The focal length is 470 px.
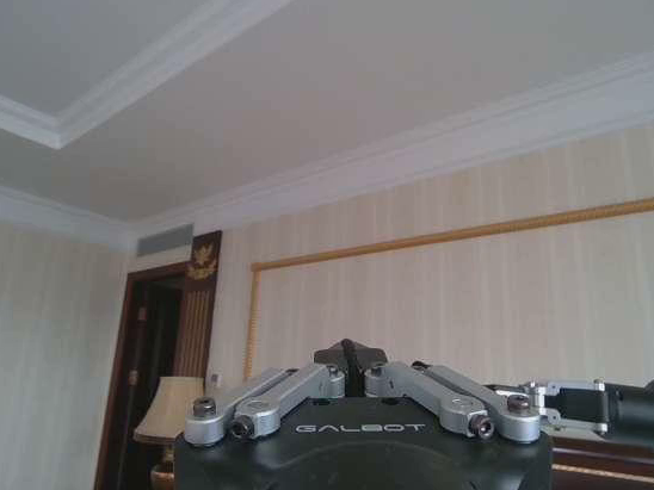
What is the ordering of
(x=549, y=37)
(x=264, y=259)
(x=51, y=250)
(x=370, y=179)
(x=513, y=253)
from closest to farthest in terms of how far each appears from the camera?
1. (x=549, y=37)
2. (x=513, y=253)
3. (x=370, y=179)
4. (x=264, y=259)
5. (x=51, y=250)

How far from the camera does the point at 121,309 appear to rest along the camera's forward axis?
145.12 inches

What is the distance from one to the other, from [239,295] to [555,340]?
1763mm

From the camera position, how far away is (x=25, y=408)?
3.08 meters

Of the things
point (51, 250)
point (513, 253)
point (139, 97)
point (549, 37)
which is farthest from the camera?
point (51, 250)

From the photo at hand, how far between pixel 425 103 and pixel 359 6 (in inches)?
24.48

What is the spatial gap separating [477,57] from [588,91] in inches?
18.52

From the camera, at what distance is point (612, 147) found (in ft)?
5.65

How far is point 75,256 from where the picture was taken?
3.49 metres

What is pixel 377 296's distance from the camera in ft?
7.20

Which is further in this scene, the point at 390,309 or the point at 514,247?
the point at 390,309

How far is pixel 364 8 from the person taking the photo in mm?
1514

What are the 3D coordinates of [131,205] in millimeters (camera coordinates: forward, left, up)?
(3398, 1419, 286)

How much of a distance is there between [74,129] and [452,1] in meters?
1.95

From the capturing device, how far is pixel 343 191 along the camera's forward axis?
2.50 meters

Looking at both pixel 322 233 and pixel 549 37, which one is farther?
pixel 322 233

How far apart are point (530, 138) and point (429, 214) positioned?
1.693 feet

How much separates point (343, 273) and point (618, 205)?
3.973ft

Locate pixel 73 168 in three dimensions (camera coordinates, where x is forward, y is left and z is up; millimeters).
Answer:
(2799, 1526, 459)

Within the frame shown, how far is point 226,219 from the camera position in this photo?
10.106ft

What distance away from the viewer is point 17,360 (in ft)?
10.11

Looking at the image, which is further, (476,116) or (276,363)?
(276,363)

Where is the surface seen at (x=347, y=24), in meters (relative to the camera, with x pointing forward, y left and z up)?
(1.581, -0.070, 0.741)
